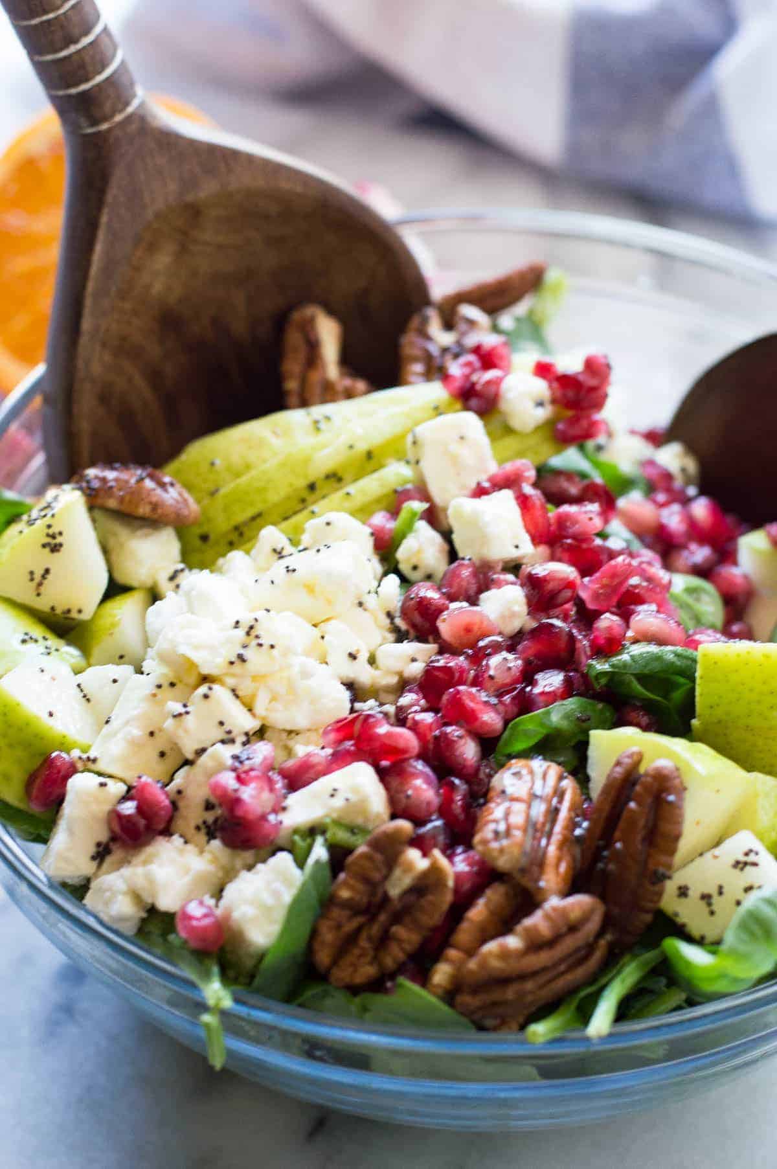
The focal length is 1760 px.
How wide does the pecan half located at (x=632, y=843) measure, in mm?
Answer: 15 mm
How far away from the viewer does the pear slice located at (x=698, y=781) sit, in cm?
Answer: 30.1 cm
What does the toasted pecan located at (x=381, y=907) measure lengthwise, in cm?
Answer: 2.9 cm
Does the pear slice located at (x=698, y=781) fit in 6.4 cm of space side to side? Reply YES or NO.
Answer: YES
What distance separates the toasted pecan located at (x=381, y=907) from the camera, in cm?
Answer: 29.2 cm
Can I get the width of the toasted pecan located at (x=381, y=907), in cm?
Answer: 1.7 cm
